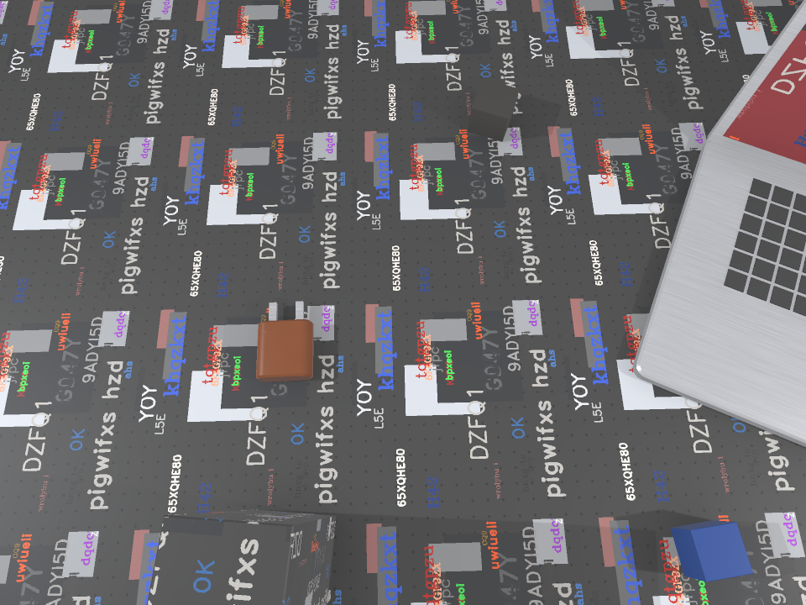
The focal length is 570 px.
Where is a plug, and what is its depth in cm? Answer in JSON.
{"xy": [285, 347], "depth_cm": 44.9}
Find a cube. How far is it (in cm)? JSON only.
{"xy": [492, 109], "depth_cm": 50.5}
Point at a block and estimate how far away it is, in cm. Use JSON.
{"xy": [711, 550], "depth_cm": 38.7}
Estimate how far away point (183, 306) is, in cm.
48.3
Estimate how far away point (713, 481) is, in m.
0.433
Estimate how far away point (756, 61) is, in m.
0.562
